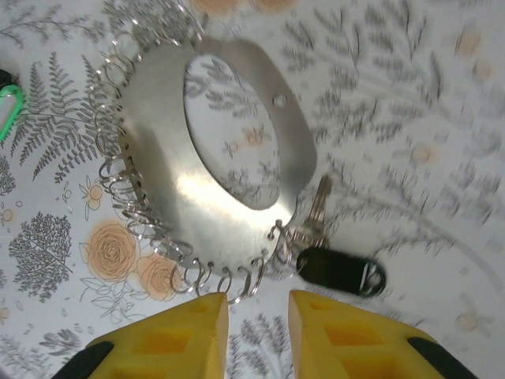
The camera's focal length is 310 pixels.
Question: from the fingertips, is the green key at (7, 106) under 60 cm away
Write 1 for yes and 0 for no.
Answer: 1

